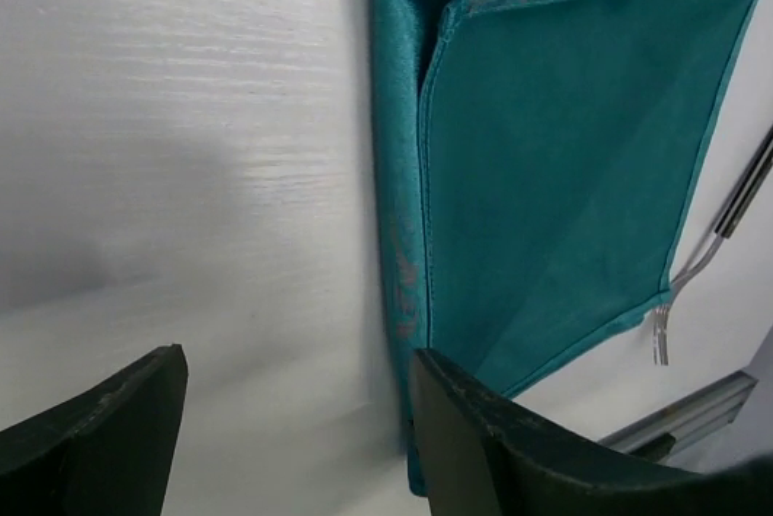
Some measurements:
<question>How far left/right must the TCP travel to sit in line with the cloth at pixel (552, 70)?
Options: 3.9 in left | 3.9 in right</question>
<answer>3.9 in right</answer>
<question>How far should I advance the hand so its fingertips are level with the cloth at pixel (552, 70)?
Options: 21.5 in | 5.1 in | 2.5 in | 10.5 in</question>
<answer>5.1 in</answer>
